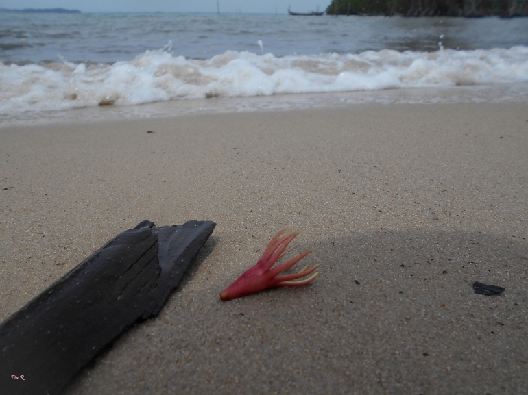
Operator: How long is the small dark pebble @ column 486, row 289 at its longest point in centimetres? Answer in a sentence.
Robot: My estimate is 1.1 cm.
